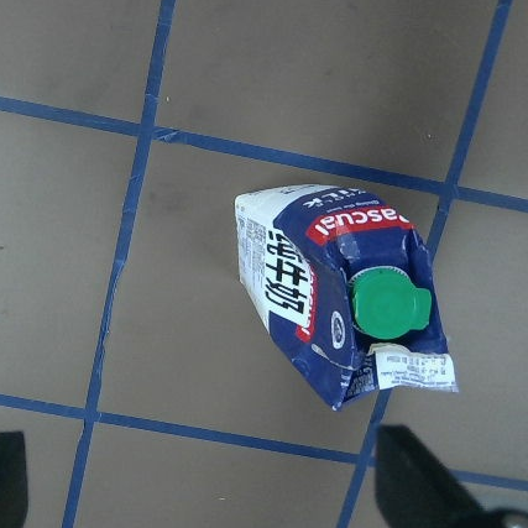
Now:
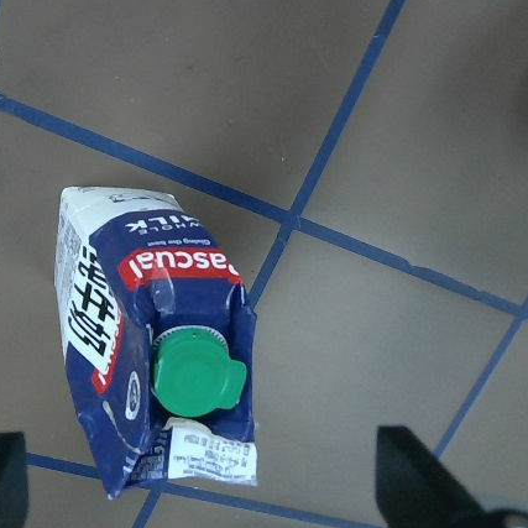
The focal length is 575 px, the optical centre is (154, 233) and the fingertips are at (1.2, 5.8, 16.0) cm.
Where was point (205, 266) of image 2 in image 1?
[379, 219]
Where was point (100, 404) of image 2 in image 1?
[309, 348]
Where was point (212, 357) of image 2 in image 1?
[399, 288]
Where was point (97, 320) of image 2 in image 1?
[292, 286]
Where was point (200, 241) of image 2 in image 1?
[370, 202]
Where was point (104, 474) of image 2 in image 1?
[325, 393]
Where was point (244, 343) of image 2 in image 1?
[424, 274]
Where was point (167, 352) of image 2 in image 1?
[360, 288]
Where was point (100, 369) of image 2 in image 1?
[302, 324]
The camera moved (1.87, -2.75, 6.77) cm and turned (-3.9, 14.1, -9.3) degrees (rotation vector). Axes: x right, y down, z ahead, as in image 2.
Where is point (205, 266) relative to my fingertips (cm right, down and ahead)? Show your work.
Same point in image 1: (379, 219)
Lens distortion: small
With the camera's turn undone = (379, 219) rotated by (3.9, -14.1, 9.3) degrees = (231, 205)
Shift in y = 205 − 266 = -61 px
Pixels from centre = 205 − 233 = -28 px
Depth = (focal length × move down − pixels from centre × move ahead) ÷ shift = (575 × (-2.75) − (-28) × 6.77) ÷ (-61) = (-1581.25 − (-189.56)) ÷ (-61) = -1391.69 ÷ (-61) = 22.8 cm
Right of the camera = (x − centre x) × depth ÷ focal length = (205 − 154) × 22.8 ÷ 575 = 2.0 cm
Down from the camera = (y − centre y) × depth ÷ focal length = (266 − 233) × 22.8 ÷ 575 = 1.3 cm
Offset = (right, down, depth) − fingertips = (2.0, 1.3, 22.8) − (1.2, 5.8, 16.0) = (0.8, -4.5, 6.8) cm
Would closing now pinch that exact spot? no
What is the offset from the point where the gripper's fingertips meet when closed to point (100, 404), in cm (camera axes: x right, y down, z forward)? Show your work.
Same point in image 1: (309, 348)
Lens distortion: small
With the camera's turn undone = (309, 348) rotated by (3.9, -14.1, 9.3) degrees = (147, 316)
Shift in y = 316 − 404 = -88 px
Pixels from centre = 316 − 233 = 83 px
Depth = (focal length × move down − pixels from centre × move ahead) ÷ shift = (575 × (-2.75) − 83 × 6.77) ÷ (-88) = (-1581.25 − 561.91) ÷ (-88) = -2143.16 ÷ (-88) = 24.4 cm
Right of the camera = (x − centre x) × depth ÷ focal length = (100 − 154) × 24.4 ÷ 575 = -2.3 cm
Down from the camera = (y − centre y) × depth ÷ focal length = (404 − 233) × 24.4 ÷ 575 = 7.3 cm
Offset = (right, down, depth) − fingertips = (-2.3, 7.3, 24.4) − (1.2, 5.8, 16.0) = (-3.5, 1.5, 8.4) cm
Would closing now pinch that exact spot? no
